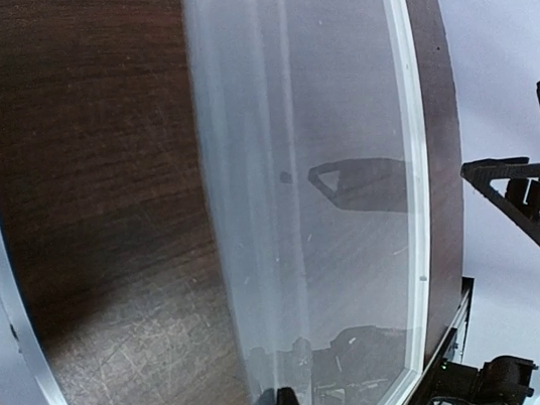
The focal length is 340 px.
As far as I can tell, the spot at (100, 301) is 10.6 cm from the camera.
Measured from the camera, the farther of the spot at (313, 252) and the spot at (140, 252) is the spot at (313, 252).
With the spot at (66, 381) set to zero depth, the spot at (264, 153) sits at 6.8 cm.
